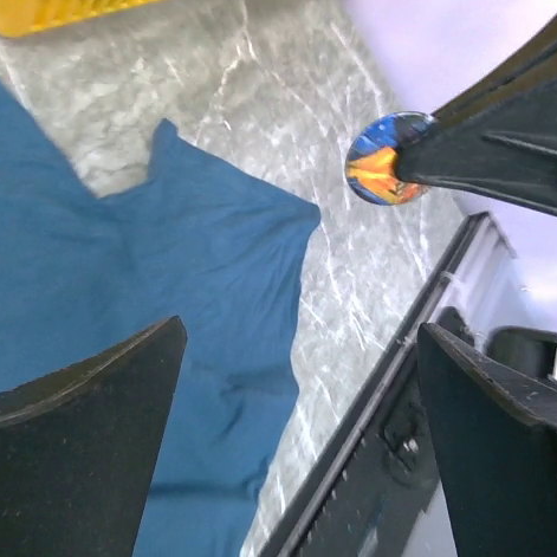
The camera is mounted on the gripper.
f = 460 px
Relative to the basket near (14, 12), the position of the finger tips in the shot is lower.
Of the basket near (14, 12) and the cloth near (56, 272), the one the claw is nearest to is the cloth.
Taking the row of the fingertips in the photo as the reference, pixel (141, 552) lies below it.
